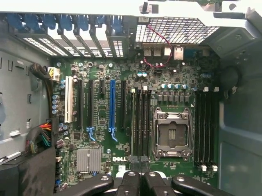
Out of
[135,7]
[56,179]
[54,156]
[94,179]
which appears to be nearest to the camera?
[94,179]

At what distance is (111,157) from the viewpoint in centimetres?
31.1

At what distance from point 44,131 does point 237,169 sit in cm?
32.7

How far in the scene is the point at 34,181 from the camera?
22.2 cm

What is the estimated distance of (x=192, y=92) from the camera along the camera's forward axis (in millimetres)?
315

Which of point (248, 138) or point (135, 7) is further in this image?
point (248, 138)

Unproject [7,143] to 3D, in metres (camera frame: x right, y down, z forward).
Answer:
(-0.160, 0.056, 0.206)

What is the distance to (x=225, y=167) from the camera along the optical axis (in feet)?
0.960

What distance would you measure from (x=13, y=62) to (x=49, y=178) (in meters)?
0.186

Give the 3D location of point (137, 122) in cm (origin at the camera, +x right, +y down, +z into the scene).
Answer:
(1.4, 4.3, 31.1)

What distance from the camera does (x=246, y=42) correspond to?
0.202m

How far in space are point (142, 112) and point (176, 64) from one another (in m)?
0.114

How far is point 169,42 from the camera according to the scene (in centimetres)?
26.2

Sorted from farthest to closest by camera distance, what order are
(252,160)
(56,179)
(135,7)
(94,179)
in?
1. (56,179)
2. (252,160)
3. (135,7)
4. (94,179)

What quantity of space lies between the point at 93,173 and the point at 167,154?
5.75 inches

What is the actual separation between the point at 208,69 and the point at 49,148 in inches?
12.80

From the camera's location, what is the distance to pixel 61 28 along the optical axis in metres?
0.200

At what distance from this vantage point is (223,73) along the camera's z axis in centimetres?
30.0

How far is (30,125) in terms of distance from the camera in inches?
10.00

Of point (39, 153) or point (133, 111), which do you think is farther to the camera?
point (133, 111)

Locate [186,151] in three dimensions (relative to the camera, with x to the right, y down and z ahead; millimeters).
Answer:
(106, 101, 308)

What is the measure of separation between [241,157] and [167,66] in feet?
0.652

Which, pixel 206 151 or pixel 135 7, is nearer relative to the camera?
pixel 135 7
